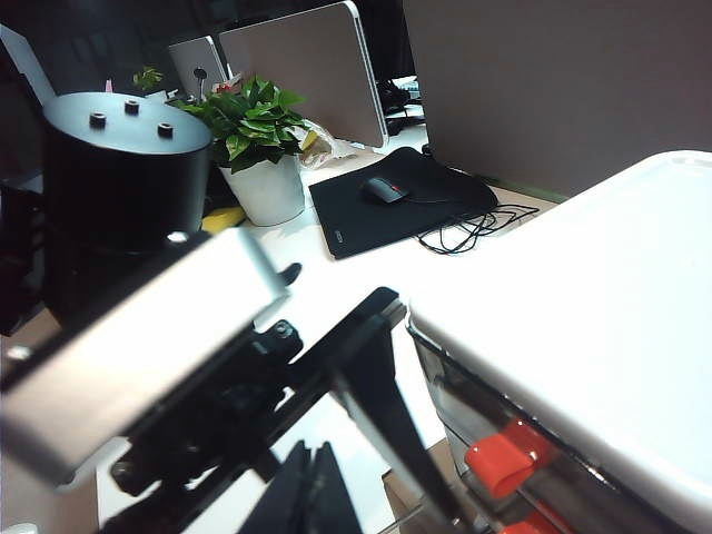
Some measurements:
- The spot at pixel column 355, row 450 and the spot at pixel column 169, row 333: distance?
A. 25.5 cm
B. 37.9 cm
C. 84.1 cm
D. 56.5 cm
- B
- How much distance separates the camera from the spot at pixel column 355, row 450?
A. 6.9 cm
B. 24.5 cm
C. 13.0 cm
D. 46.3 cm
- D
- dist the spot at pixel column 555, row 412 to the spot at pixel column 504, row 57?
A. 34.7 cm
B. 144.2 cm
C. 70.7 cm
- C
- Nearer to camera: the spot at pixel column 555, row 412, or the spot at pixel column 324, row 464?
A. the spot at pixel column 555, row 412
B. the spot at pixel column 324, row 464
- B
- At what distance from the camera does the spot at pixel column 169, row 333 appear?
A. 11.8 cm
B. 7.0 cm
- A
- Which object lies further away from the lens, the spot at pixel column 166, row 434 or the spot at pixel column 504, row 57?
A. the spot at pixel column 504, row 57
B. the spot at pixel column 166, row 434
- A
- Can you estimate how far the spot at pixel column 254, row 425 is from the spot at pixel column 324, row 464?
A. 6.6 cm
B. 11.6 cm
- B
